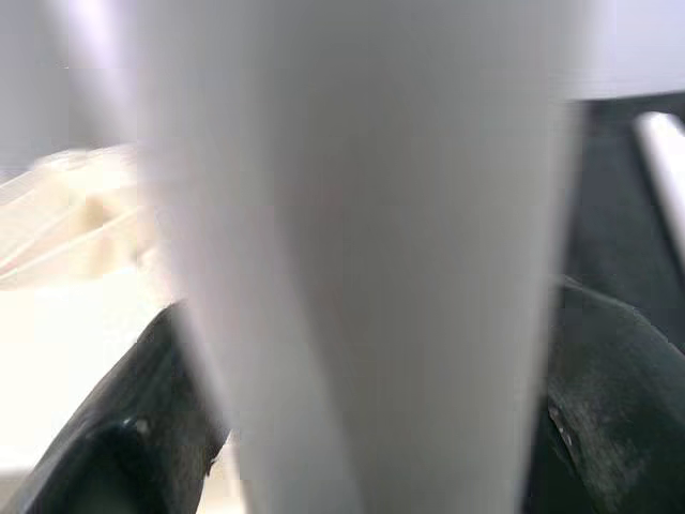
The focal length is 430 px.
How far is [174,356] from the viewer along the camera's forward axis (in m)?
0.066

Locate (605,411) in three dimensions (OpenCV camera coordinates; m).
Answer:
(0.037, 0.022, 0.060)

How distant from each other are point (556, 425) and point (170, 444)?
58 millimetres

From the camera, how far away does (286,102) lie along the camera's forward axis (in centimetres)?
10.9

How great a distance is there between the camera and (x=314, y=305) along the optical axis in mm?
60

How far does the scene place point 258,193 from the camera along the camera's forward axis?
2.54 inches

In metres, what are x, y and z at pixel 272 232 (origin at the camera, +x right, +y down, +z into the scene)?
(-0.011, -0.003, 0.066)

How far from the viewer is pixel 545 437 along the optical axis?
0.067 metres

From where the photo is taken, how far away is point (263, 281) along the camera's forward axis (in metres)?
0.066

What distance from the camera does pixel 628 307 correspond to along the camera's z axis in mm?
67

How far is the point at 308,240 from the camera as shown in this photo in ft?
0.205

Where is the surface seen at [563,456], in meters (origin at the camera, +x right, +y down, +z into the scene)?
(0.034, 0.032, 0.067)

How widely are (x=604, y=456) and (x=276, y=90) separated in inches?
4.58

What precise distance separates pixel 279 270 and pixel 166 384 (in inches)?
0.90

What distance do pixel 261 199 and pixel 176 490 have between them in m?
0.045

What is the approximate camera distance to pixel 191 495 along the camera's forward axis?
6.7 centimetres

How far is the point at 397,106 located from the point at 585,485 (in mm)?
75
